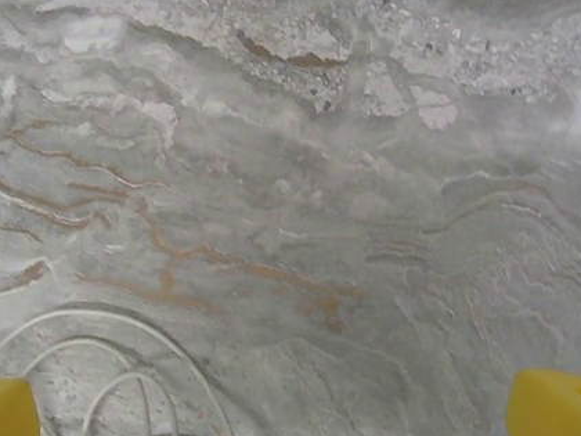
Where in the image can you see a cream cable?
(85, 310)

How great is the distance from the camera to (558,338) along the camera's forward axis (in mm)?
156

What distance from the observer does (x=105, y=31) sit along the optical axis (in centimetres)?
19.3

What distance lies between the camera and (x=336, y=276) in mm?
166

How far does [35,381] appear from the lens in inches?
6.65

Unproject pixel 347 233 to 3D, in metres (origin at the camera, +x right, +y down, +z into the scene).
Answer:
(0.018, 0.005, 0.168)

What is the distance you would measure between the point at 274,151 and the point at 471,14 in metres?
0.080

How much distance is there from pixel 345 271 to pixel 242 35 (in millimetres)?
89

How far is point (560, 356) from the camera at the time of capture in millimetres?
155

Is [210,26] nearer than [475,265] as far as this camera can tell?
No

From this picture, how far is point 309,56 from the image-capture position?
18.2 cm

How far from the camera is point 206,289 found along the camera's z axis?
0.169m

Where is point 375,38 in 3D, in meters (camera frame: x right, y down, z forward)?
(0.029, -0.061, 0.181)

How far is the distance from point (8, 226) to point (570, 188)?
0.181 meters

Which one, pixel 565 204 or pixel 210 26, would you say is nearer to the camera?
pixel 565 204

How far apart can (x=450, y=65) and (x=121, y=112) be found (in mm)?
112

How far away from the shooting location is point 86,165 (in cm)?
18.3
